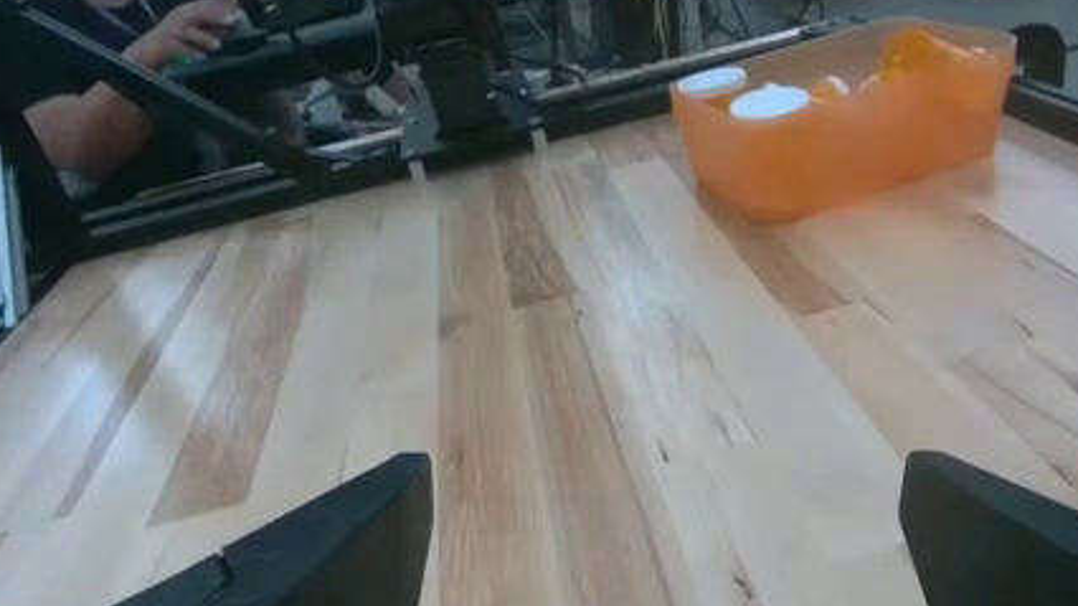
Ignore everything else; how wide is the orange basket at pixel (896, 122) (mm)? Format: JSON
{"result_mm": 199}
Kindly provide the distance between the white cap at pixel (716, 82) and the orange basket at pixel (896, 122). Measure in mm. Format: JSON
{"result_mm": 117}
